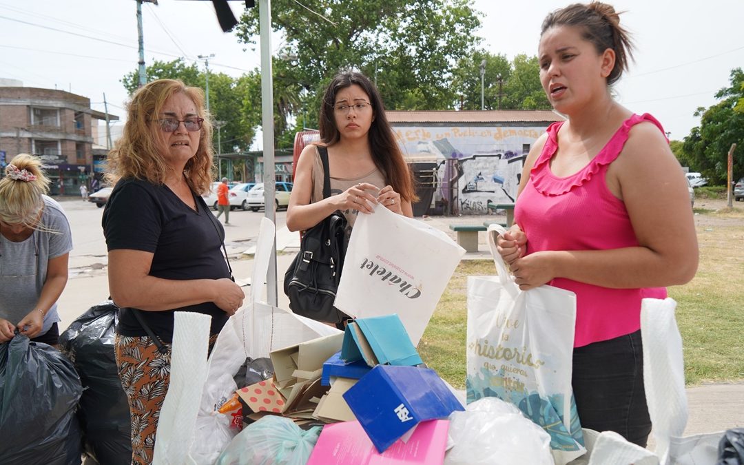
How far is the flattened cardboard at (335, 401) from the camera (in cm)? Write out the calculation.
Edge pixels: (337, 378), (337, 422)
Real size ≈ 10.2 cm
Size in the image = 422 − 378 = 44 px
Focal length ≈ 550 px
Distance = focal length × real size / size in the image = 550 × 10.2 / 44 = 127.5 cm
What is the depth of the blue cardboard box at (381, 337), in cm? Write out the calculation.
Edge pixels: (340, 358), (420, 356)
Real size ≈ 19.7 cm
Size in the image = √((420 − 340)² + (358 − 356)²) = 80 px
Distance = focal length × real size / size in the image = 550 × 19.7 / 80 = 135.4 cm
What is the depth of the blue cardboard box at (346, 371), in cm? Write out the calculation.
Edge pixels: (320, 378), (372, 367)
Real size ≈ 13.0 cm
Size in the image = √((372 − 320)² + (378 − 367)²) = 53 px
Distance = focal length × real size / size in the image = 550 × 13.0 / 53 = 134.9 cm
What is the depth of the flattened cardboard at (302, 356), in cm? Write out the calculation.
Edge pixels: (270, 359), (343, 336)
Real size ≈ 21.7 cm
Size in the image = √((343 − 270)² + (359 − 336)²) = 77 px
Distance = focal length × real size / size in the image = 550 × 21.7 / 77 = 155.0 cm
